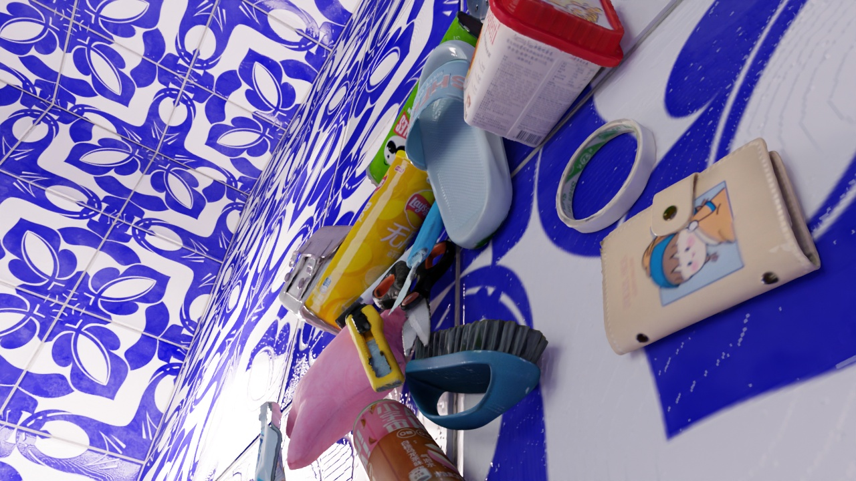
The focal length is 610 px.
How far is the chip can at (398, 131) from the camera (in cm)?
75.2
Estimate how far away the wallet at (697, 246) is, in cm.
33.1
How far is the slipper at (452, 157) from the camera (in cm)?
61.6
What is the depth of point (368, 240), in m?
0.678
